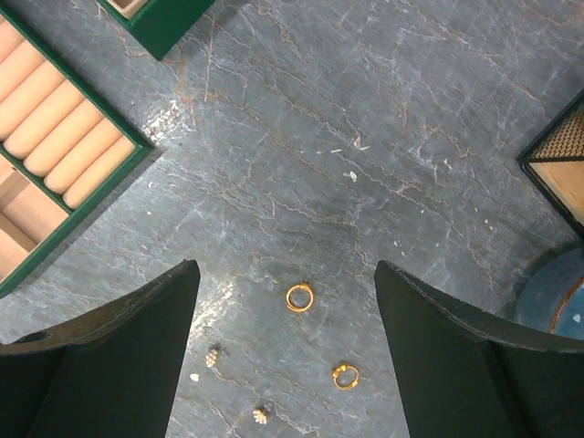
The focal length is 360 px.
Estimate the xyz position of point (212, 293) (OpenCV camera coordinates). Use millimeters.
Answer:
(-61, 57, 278)

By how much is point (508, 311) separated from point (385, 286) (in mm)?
231

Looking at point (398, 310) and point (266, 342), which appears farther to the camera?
point (266, 342)

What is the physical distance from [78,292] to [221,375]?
5.06 inches

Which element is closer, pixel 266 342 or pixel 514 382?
pixel 514 382

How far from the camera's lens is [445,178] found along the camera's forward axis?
281mm

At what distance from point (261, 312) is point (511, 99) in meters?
0.258

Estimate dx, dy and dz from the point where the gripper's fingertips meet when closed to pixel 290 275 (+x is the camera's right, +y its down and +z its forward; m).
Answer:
(0.002, 0.023, 0.132)

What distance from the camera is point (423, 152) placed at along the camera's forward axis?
0.277 metres

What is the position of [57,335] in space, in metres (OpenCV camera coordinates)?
(-0.050, 0.025, 0.076)

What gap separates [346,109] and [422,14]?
0.090m

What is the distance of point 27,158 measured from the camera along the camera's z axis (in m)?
0.236

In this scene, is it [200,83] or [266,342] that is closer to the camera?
[200,83]

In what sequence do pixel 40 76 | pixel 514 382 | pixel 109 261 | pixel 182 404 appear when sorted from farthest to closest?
pixel 182 404 > pixel 109 261 > pixel 40 76 > pixel 514 382

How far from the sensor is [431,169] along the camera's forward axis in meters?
0.279

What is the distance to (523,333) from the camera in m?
0.075

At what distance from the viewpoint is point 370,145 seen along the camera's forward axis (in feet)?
0.893

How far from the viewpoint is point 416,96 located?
0.270m

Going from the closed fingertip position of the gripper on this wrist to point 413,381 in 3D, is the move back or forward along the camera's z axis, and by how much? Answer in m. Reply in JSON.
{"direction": "back", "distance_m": 0.045}

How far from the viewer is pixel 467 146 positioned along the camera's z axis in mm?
279

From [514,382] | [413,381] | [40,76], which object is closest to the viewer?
[514,382]

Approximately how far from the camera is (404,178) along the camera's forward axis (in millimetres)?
278

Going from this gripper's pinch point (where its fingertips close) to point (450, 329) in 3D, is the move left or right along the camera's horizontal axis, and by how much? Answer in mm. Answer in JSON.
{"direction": "right", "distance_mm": 38}

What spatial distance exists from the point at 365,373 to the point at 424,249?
11.5 cm

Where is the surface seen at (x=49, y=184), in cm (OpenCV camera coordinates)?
(-16.2, -2.3, 23.7)

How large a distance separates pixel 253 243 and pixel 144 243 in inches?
3.21

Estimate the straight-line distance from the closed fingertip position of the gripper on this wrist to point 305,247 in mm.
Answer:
131
